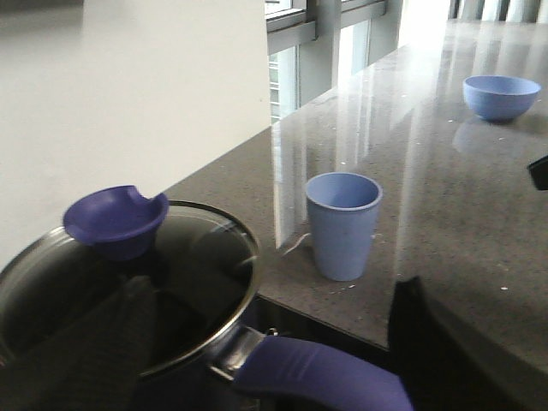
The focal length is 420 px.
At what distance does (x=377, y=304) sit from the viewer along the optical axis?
0.446 m

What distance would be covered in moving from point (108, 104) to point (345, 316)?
389mm

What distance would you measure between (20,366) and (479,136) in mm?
893

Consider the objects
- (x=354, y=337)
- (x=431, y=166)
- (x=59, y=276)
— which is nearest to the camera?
(x=59, y=276)

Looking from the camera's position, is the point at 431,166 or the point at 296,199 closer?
the point at 296,199

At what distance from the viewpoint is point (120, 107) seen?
1.840 feet

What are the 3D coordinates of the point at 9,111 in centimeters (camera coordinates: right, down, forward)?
(-27.4, -7.9, 44.1)

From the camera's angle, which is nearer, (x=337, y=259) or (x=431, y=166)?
(x=337, y=259)

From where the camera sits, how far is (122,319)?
0.085 meters

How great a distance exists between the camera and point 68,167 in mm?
511

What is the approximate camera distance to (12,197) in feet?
1.506

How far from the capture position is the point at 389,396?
0.605 ft

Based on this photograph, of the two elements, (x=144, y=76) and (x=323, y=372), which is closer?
(x=323, y=372)

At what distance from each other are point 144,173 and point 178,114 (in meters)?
0.109

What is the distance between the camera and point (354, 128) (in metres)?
0.883

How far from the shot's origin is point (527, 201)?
620 mm

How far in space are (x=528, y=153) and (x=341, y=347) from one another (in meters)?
0.572

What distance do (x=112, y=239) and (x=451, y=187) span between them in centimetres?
56.5

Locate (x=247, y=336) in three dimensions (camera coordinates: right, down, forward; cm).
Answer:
(-1.5, 8.2, 23.6)

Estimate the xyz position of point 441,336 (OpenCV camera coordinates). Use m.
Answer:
(0.032, 0.028, 0.082)

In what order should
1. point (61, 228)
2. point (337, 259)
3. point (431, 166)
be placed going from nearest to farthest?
point (61, 228) → point (337, 259) → point (431, 166)

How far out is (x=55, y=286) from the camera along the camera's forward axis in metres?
0.259

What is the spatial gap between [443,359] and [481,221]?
55.9 centimetres
